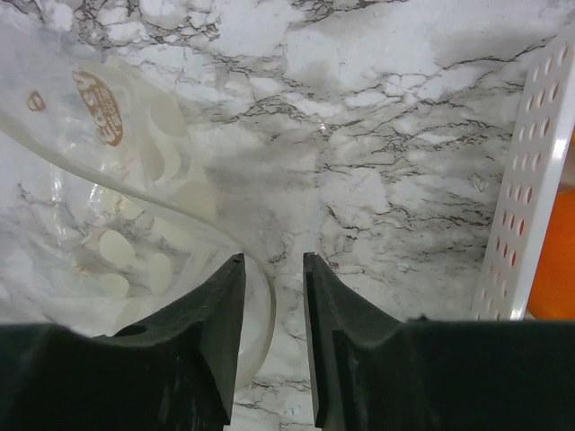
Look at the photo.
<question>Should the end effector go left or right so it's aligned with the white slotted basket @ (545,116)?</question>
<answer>That's right.</answer>
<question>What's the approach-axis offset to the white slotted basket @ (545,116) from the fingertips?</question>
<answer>About 4.8 centimetres.</answer>
